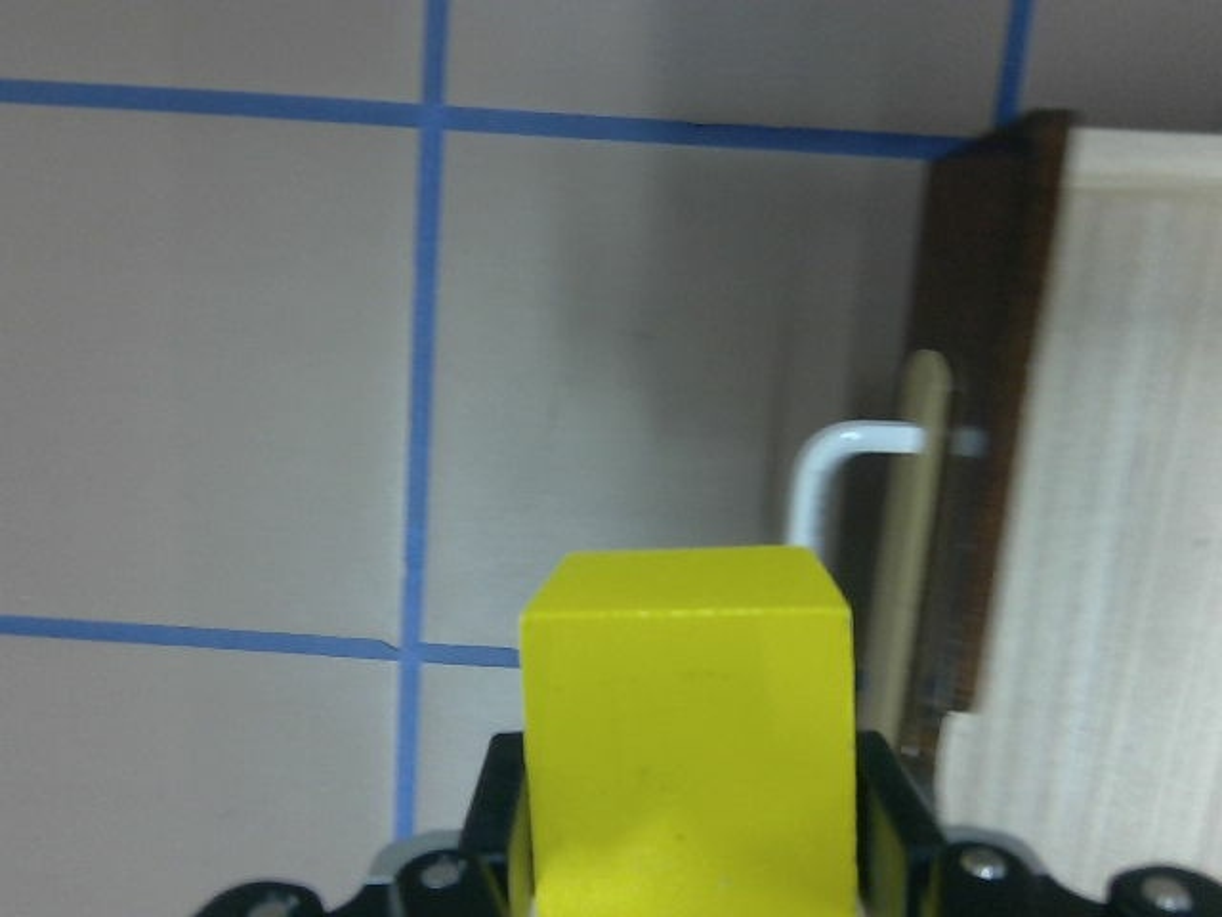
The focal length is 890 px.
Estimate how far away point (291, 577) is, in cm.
40.2
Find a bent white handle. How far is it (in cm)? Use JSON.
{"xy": [854, 438], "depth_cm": 34.4}
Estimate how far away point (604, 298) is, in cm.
37.9
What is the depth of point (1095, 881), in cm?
39.5
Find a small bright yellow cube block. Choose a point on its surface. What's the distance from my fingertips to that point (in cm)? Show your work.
Where the fingertips would meet: pixel (684, 779), depth ≈ 16.0 cm
Small bright yellow cube block: pixel (690, 673), depth ≈ 13.1 cm
Forward = object depth - fingertip depth = 13.1 - 16.0 = -2.9 cm
Right of the fingertips ≈ -0.2 cm
Down from the fingertips ≈ -2.6 cm
Total distance = √(forward² + right² + down²) = √((-2.9)² + (-0.2)² + (-2.6)²) = 3.9 cm
